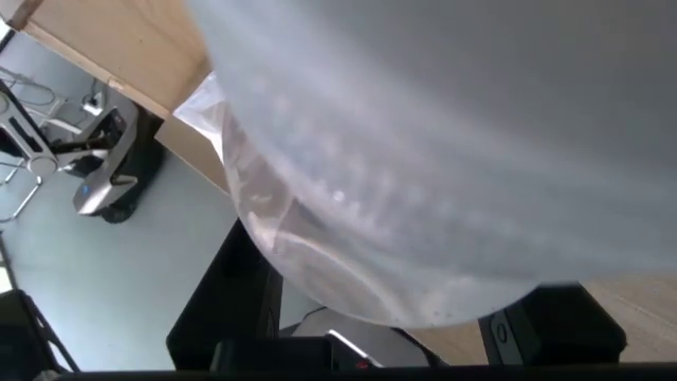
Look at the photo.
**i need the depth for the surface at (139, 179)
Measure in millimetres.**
1771 millimetres.

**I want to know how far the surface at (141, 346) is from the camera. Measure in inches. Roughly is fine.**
58 inches.

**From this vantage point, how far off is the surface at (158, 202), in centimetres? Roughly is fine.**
181 centimetres.

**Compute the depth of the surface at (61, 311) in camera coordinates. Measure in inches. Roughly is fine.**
70 inches.

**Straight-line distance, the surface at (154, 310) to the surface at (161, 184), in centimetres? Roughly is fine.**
67 centimetres.

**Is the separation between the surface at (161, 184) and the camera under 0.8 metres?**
No.

